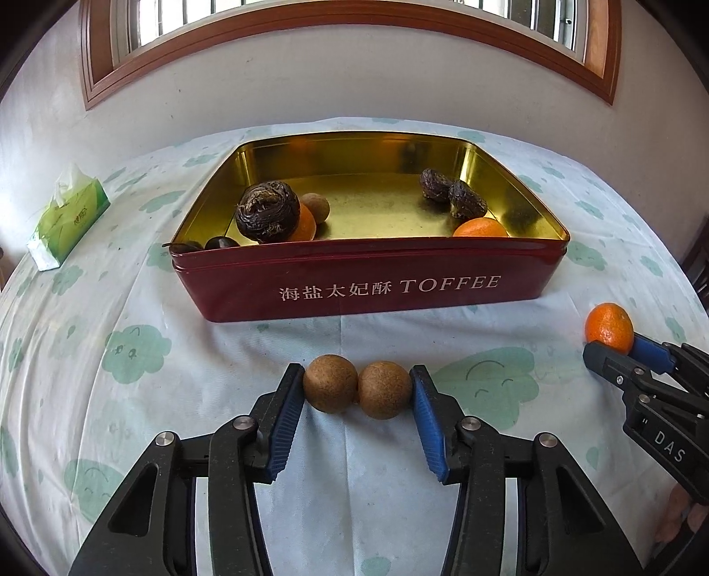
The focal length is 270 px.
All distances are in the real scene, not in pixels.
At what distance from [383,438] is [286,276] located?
87 millimetres

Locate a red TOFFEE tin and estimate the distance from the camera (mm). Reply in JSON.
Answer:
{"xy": [367, 284], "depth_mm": 135}

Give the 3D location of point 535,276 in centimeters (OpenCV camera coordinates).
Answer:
(11.3, -1.5, 14.5)

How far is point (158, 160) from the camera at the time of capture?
1.209ft

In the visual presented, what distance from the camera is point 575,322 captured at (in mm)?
149

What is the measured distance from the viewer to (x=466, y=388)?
12.4 cm

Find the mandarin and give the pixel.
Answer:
(609,327)

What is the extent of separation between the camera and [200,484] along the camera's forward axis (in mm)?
89

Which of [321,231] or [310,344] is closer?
[310,344]

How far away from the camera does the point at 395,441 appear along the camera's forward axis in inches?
4.28

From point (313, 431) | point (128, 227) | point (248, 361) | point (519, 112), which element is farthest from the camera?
point (519, 112)

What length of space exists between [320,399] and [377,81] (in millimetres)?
629

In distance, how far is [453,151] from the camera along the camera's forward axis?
24.4 centimetres

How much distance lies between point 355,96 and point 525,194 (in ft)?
1.653

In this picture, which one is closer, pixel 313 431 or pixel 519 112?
pixel 313 431

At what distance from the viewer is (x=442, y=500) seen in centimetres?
9.0

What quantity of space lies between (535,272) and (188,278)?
0.197 meters

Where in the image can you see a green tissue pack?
(67, 216)

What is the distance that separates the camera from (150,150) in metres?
0.511

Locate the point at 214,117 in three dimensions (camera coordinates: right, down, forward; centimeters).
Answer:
(-34.4, -44.2, 48.5)
